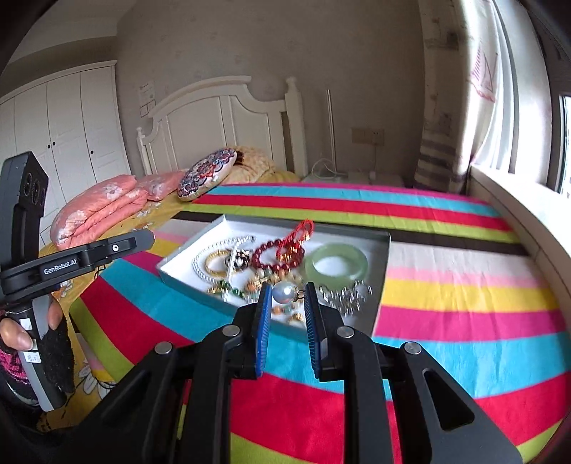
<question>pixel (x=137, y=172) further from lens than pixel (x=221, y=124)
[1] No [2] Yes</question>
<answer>[2]</answer>
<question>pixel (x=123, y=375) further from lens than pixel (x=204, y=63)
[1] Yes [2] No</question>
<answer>[2]</answer>
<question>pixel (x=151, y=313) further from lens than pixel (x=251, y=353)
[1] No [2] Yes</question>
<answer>[2]</answer>
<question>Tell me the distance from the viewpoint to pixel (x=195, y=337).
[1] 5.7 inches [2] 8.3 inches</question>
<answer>[2]</answer>
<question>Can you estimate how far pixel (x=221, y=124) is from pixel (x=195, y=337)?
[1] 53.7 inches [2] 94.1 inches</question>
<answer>[1]</answer>
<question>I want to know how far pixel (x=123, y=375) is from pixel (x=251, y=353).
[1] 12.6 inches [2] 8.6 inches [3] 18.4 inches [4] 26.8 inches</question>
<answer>[2]</answer>
